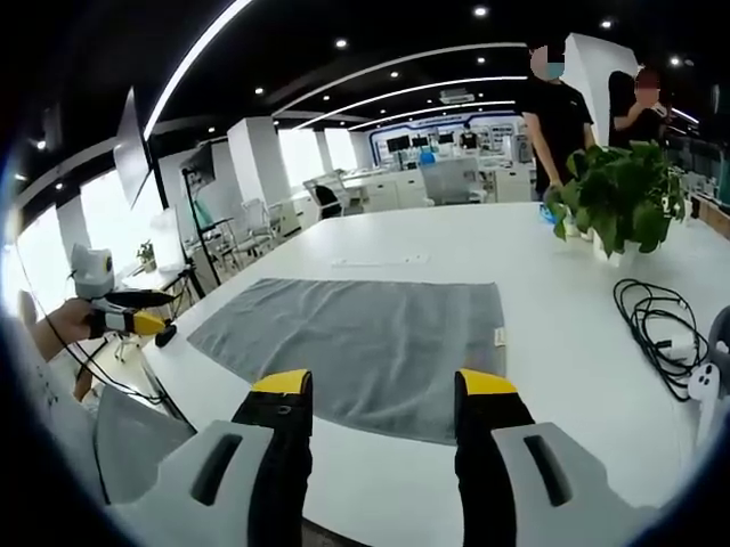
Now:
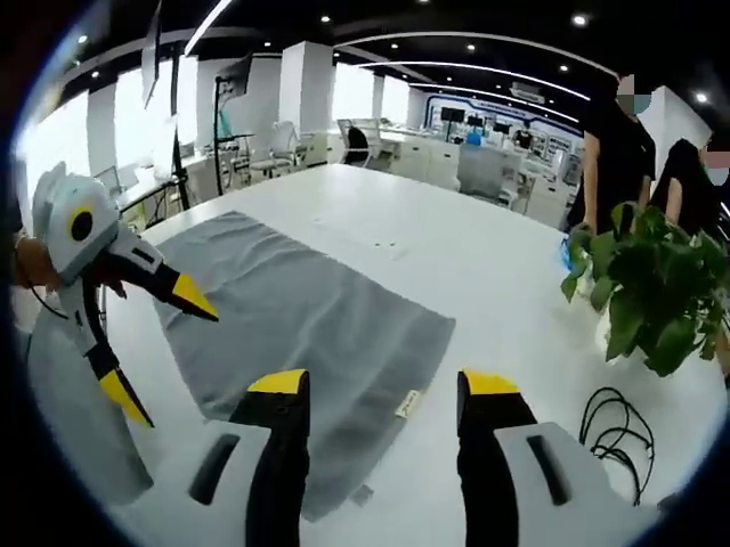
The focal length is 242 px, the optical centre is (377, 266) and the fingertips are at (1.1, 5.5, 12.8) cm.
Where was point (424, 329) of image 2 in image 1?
[479, 296]
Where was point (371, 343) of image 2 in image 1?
[450, 316]
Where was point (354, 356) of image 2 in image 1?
[443, 328]
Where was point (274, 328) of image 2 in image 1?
[369, 338]
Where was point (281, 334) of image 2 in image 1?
[377, 339]
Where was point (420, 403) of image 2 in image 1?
[508, 333]
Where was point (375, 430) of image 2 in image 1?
[489, 362]
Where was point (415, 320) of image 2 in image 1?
[470, 293]
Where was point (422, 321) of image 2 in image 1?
[475, 292]
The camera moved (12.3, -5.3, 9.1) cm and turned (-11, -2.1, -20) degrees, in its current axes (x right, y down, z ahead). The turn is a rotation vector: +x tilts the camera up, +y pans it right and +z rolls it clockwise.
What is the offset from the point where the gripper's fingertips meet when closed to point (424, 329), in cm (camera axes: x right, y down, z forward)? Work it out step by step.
In image 1: (479, 296)
Lens distortion: too large to triangulate
Estimated depth: about 34.0 cm
Right of the camera: about 7.0 cm
Down from the camera: about 9.3 cm
From the fingertips = (right, down, depth) - fingertips = (7.0, 9.3, 34.0) - (1.1, 5.5, 12.8) = (5.9, 3.8, 21.2) cm
Is that point where the fingertips would close? no
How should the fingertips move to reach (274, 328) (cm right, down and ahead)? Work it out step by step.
In image 1: (369, 338)
Lens distortion: too large to triangulate
Estimated depth: about 31.6 cm
Right of the camera: about -14.8 cm
Down from the camera: about 9.0 cm
From the fingertips = (right, down, depth) - fingertips = (-14.8, 9.0, 31.6) - (1.1, 5.5, 12.8) = (-15.9, 3.5, 18.8) cm
Is that point where the fingertips would close? no
